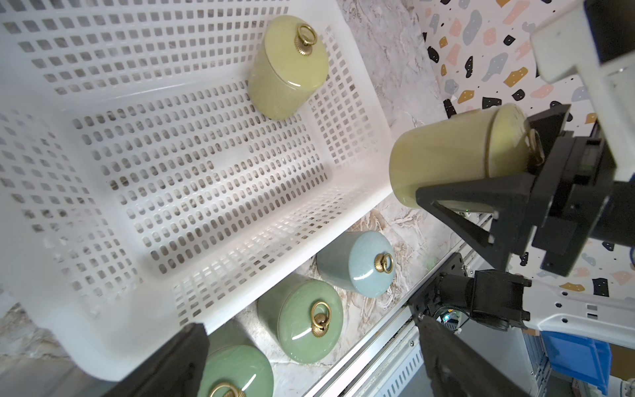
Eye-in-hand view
From this vantage point, how far off is the surface at [160, 17]?
Options: 4.0in | 7.6in
=> 7.6in
From this vantage point, how far off is the surface at [229, 13]?
Options: 4.3in | 8.9in | 6.2in
=> 8.9in
From this vantage point, how far off is the surface at [96, 203]?
Options: 8.8in | 5.0in
=> 8.8in
From this vantage point, how far off is the surface at [270, 163]?
Options: 27.0in | 18.4in | 12.5in | 39.7in
=> 12.5in
